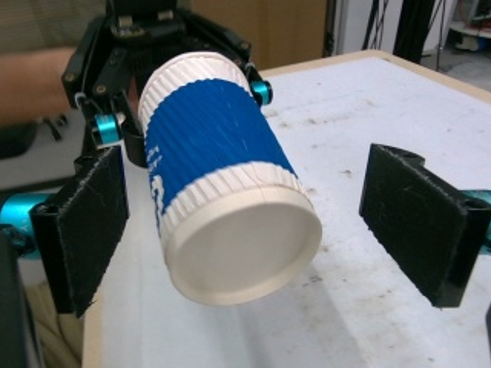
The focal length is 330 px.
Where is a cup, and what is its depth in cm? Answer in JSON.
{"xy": [223, 154], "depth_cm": 11.3}
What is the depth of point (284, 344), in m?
0.22
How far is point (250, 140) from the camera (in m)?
0.12
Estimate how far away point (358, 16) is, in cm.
178.4
